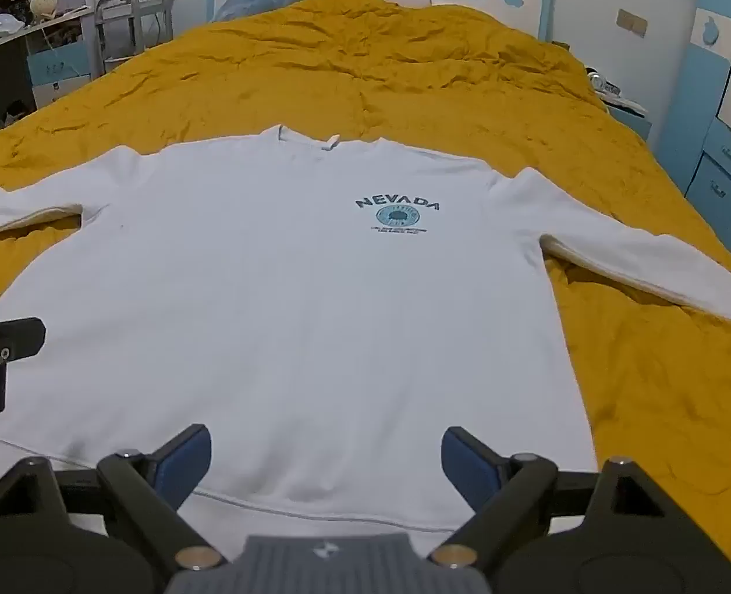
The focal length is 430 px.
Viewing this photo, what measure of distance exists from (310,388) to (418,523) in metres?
0.11

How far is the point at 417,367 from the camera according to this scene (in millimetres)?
289

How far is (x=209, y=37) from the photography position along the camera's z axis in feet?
3.77

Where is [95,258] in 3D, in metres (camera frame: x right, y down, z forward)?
(-0.264, -0.043, 0.369)

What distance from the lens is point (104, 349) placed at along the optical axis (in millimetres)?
275

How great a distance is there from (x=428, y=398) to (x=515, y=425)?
0.06m

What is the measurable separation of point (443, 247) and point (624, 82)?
2.04m

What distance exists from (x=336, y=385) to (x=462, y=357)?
9.2 centimetres

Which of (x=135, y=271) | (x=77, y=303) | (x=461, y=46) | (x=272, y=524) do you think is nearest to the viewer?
(x=272, y=524)

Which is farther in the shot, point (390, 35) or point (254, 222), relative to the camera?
point (390, 35)

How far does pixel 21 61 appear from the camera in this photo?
1.53 m

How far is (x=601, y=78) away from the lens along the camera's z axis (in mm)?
1465

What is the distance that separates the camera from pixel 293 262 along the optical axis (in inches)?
15.04

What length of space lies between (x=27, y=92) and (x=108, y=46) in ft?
2.26

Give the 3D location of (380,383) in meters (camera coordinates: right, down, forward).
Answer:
(0.010, 0.055, 0.276)

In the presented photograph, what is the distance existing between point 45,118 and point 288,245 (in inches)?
32.02

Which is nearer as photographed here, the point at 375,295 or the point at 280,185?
the point at 375,295

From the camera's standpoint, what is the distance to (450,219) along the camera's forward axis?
479mm

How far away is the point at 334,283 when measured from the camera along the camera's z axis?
1.187 feet

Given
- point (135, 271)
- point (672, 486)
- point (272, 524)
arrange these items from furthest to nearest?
point (135, 271) → point (672, 486) → point (272, 524)

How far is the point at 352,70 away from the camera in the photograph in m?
1.05

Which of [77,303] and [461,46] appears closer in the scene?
[77,303]

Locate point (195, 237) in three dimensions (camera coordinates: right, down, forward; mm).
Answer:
(-168, -62, 410)
